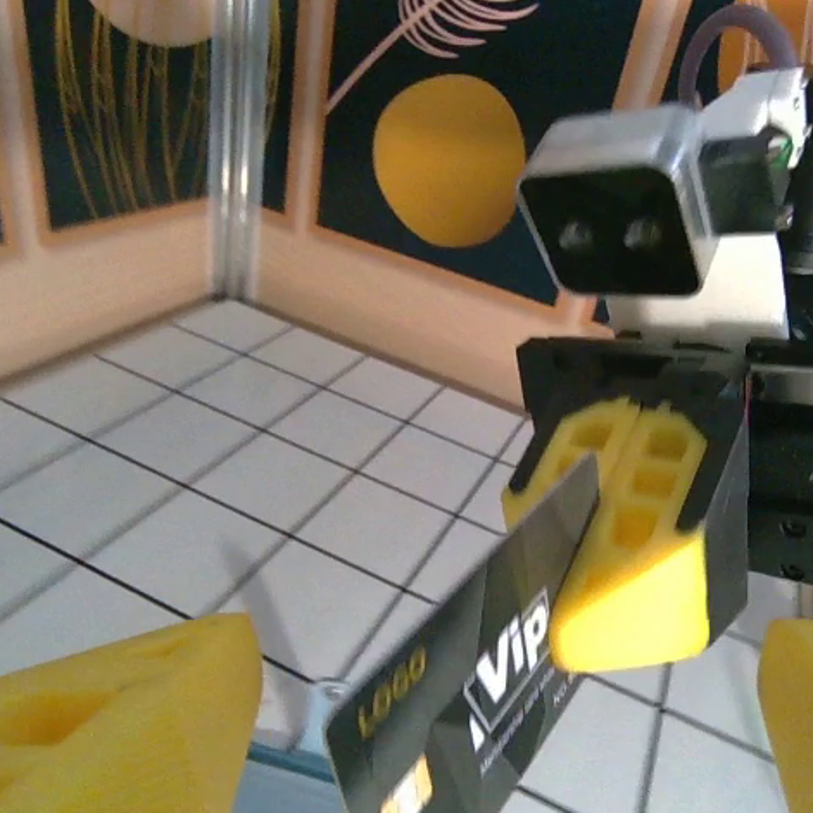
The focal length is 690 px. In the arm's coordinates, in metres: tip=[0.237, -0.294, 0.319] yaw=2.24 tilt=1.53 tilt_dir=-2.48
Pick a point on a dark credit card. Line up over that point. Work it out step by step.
Dark credit card: at (446, 725)
Where the gripper would land: (457, 808)
Offset right in the image ≈ -0.004 m
Offset up in the image ≈ 0.008 m
Image right, in the arm's axes = (cos(yaw), sin(yaw)) = (cos(2.24), sin(2.24)) = (-0.620, 0.784)
Image up, in the arm's axes = (-sin(yaw), cos(yaw)) = (-0.784, -0.620)
Move = offset right · image right + offset up · image up = -0.004 · (-0.620, 0.784) + 0.008 · (-0.784, -0.620) = (-0.004, -0.008) m
New position = tip + move = (0.237, -0.294) + (-0.004, -0.008) = (0.233, -0.302) m
Distance to move = √((-0.004)² + (-0.008)²) = 0.009 m
Lined up before moving (within 0.02 m)? 0.009 < 0.02, so yes
